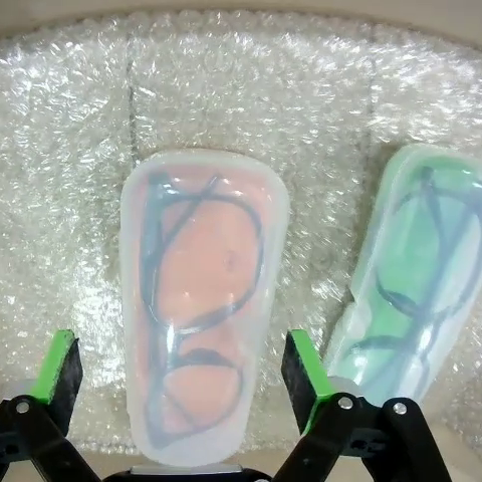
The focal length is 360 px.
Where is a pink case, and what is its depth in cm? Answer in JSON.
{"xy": [202, 330], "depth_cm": 17.4}
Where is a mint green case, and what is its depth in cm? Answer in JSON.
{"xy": [428, 272], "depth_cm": 13.6}
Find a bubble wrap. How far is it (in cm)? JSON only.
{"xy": [16, 181], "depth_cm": 14.6}
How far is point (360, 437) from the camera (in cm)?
8.5
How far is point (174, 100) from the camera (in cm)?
13.4
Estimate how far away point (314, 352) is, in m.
0.12
